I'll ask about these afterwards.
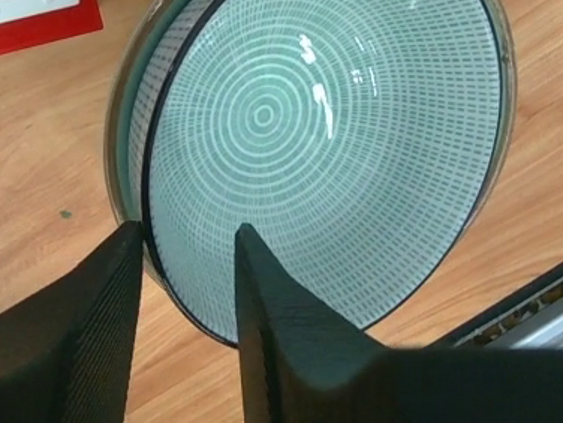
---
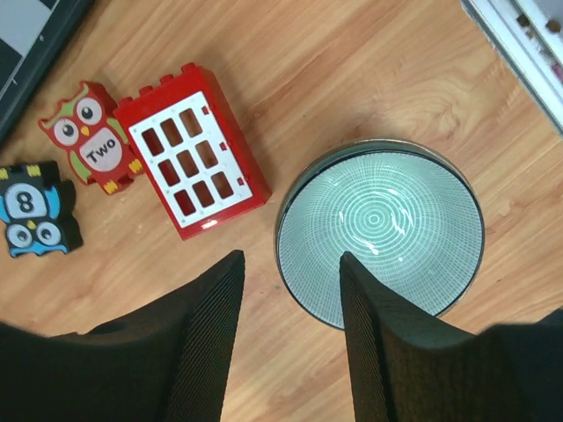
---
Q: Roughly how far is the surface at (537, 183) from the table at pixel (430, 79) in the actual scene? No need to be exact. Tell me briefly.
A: Roughly 4in.
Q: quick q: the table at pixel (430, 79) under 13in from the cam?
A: yes
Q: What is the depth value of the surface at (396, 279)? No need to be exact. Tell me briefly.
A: Somewhere near 8in.
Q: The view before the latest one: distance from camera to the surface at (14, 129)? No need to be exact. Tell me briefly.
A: The surface at (14, 129) sits about 8in away.
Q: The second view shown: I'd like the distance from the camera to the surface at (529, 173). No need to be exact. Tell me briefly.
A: Depth: 10in.
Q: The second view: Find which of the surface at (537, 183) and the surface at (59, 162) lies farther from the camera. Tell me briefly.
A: My answer is the surface at (59, 162).
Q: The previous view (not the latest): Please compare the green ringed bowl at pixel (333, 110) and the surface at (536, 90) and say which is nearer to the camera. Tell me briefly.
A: The green ringed bowl at pixel (333, 110) is closest.
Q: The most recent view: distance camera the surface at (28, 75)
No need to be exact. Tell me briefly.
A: Around 10in.
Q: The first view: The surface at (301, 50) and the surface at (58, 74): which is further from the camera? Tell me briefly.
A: The surface at (58, 74) sits farther back.
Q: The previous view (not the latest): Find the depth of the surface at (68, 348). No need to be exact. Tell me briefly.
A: Depth: 3in.
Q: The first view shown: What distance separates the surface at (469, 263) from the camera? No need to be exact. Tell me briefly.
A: The surface at (469, 263) sits about 12in away.
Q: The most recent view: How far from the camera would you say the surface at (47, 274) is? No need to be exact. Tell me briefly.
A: Around 13in.
